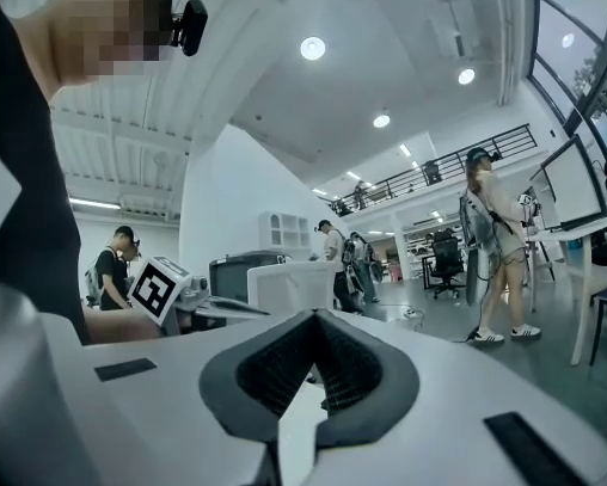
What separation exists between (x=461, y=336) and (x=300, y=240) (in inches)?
113.60

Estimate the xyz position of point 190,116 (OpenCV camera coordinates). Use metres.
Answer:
(-1.324, -1.404, 1.599)

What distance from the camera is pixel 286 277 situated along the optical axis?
822mm

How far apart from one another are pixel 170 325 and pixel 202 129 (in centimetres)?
220.1

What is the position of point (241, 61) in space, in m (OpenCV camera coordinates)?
(-0.493, -1.341, 0.938)

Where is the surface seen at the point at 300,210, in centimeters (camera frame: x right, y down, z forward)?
(-6.9, -70.0, 387.8)

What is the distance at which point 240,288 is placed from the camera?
4.782 ft

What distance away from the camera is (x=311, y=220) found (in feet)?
13.232

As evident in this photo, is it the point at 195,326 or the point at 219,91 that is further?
the point at 219,91

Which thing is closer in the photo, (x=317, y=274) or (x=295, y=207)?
(x=317, y=274)

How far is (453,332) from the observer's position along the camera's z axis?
1420mm

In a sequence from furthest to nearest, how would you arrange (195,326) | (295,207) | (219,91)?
(295,207)
(219,91)
(195,326)

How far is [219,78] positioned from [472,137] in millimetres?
6864

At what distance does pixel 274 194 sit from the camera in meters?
3.444

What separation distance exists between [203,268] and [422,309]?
9.553 feet

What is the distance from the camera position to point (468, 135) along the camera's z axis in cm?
381.1

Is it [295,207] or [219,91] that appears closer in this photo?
[219,91]

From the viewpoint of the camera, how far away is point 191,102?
141.6cm

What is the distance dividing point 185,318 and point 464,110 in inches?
310.65

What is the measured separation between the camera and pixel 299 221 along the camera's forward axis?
3.646 metres

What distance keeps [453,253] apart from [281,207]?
3.399 meters

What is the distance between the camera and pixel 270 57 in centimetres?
91.6

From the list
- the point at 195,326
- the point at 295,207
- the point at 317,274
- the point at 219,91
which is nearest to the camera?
the point at 195,326
